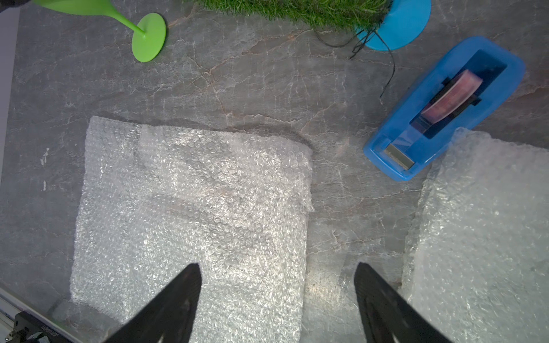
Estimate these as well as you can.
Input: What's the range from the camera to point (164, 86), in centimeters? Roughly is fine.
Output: 30 centimeters.
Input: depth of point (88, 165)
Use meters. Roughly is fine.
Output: 0.35 meters.
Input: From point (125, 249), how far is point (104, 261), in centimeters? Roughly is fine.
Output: 6 centimeters.
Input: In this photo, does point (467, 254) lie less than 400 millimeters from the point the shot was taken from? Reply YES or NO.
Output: YES.
